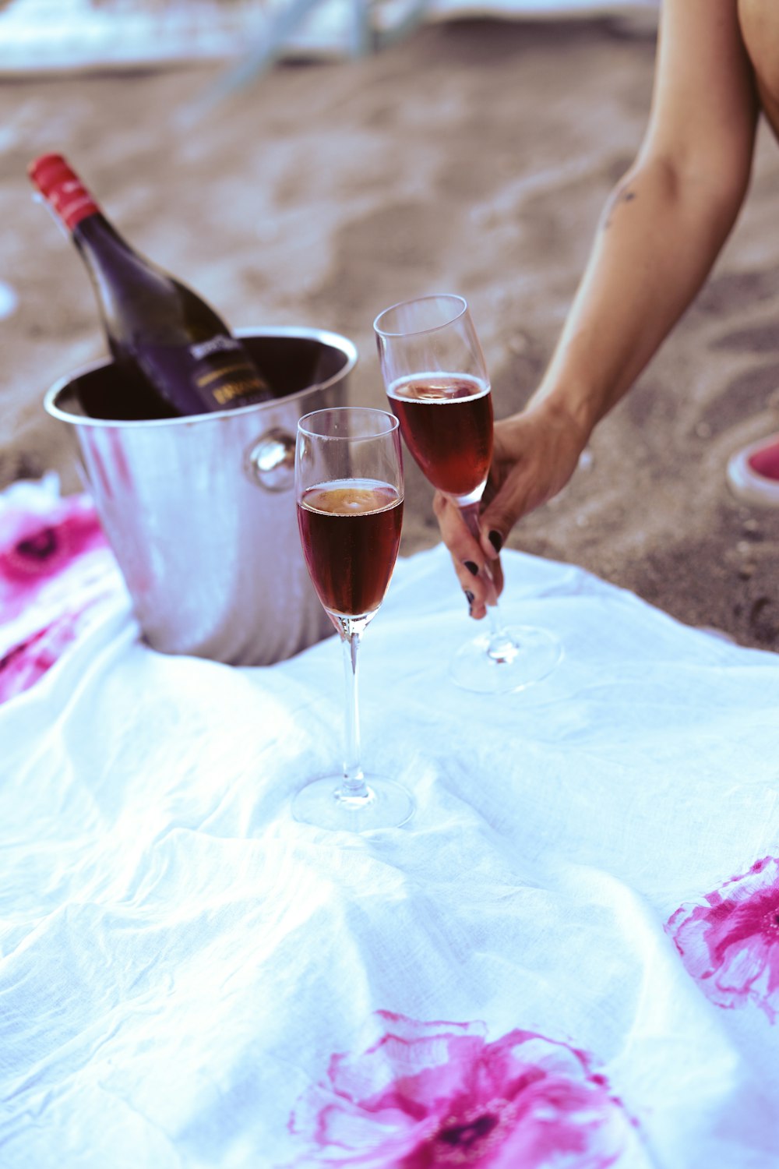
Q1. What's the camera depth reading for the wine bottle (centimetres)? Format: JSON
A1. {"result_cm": 122.6}

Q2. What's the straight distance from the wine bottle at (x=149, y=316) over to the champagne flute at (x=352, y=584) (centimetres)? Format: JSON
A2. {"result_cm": 43.9}

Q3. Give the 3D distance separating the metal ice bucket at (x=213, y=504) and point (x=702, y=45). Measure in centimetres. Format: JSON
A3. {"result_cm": 43.1}

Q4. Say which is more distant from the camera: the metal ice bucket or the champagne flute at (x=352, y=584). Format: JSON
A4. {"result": "metal ice bucket"}

